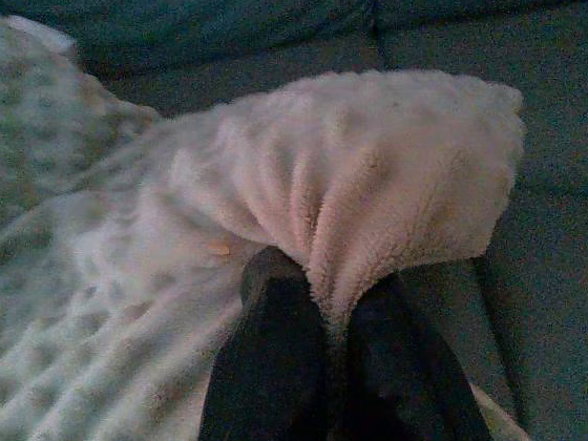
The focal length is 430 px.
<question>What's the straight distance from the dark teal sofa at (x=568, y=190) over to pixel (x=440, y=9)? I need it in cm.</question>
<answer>~27.9 centimeters</answer>
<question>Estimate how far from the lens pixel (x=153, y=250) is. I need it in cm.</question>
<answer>~12.1 centimeters</answer>
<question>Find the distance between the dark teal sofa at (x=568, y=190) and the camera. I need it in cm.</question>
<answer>~32.1 centimeters</answer>
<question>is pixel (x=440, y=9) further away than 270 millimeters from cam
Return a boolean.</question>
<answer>True</answer>
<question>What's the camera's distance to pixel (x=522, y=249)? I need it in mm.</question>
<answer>~295 millimeters</answer>
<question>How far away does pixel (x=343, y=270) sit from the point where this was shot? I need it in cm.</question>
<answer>~7.3 centimeters</answer>
